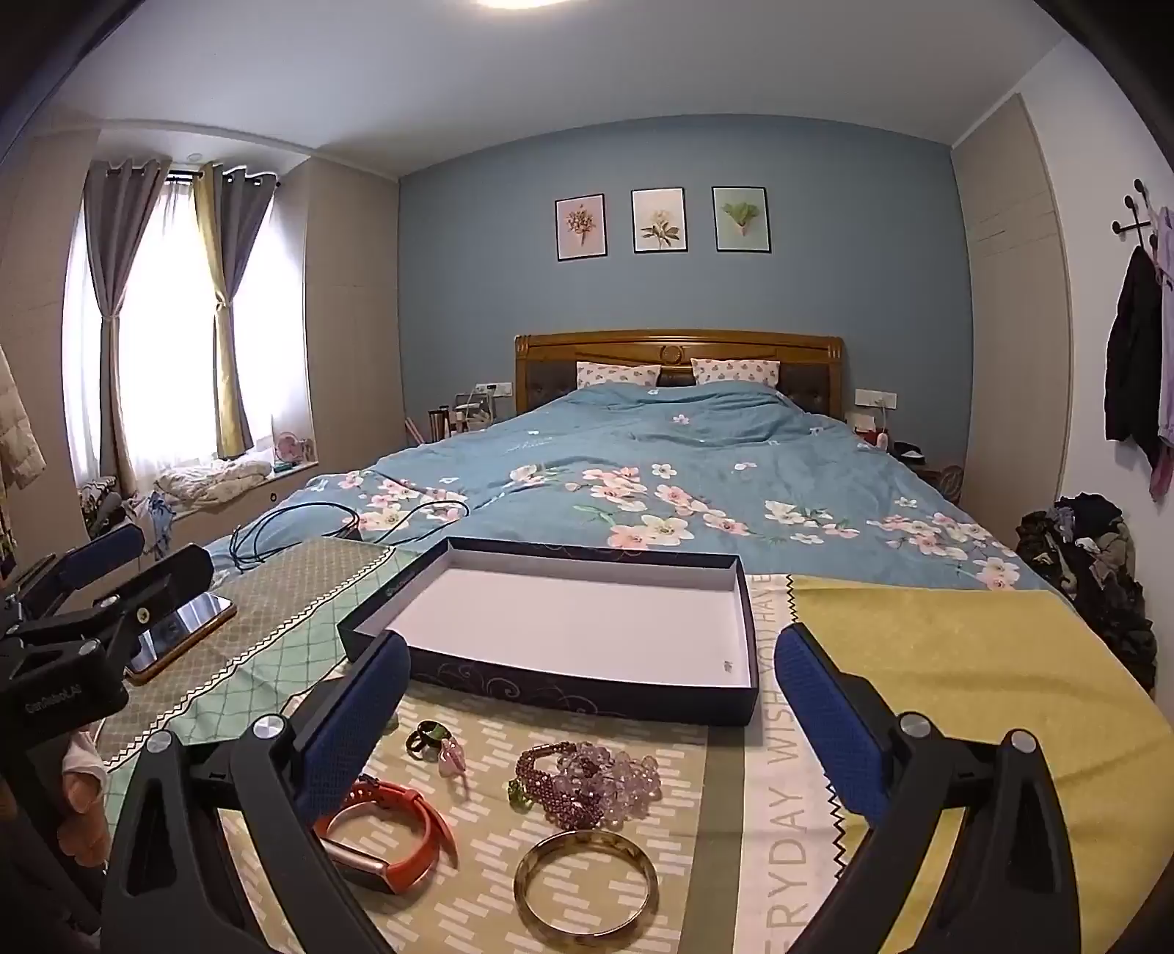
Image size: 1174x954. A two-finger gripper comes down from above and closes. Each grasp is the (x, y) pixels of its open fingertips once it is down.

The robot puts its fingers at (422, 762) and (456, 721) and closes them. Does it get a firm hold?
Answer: Yes

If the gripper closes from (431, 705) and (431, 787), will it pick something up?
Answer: Yes

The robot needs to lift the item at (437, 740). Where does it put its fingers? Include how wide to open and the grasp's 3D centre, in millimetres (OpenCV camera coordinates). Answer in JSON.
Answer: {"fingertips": [[426, 759], [460, 728]], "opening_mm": 32, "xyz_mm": [-88, 141, 234]}

